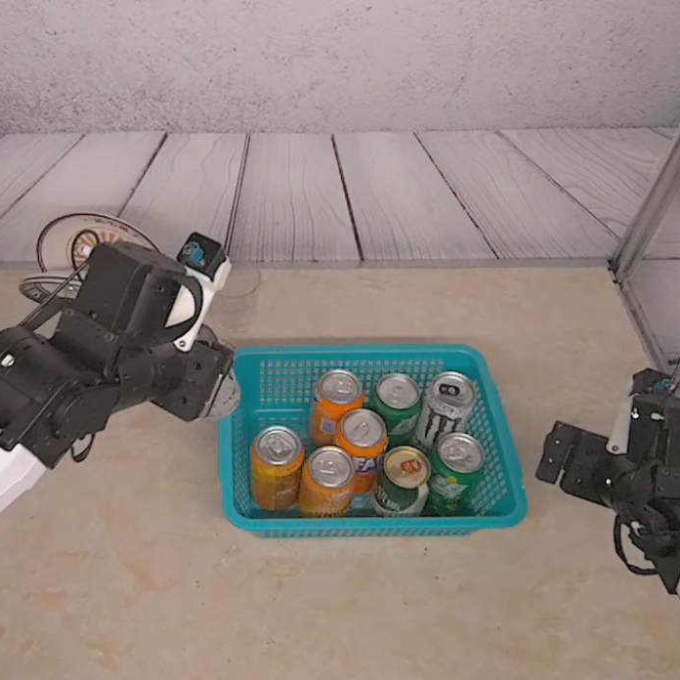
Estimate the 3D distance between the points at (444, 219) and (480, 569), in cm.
55.5
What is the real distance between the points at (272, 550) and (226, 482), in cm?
12.3
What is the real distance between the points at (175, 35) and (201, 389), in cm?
56.0
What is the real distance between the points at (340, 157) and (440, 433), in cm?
44.0
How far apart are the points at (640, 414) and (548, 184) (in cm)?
58.9
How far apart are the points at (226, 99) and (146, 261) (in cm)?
60.3
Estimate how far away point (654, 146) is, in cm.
109.3
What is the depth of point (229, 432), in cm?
90.9
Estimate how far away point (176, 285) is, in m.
0.519
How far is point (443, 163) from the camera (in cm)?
112.2
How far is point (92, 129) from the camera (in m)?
1.072
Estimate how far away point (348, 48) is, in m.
0.979
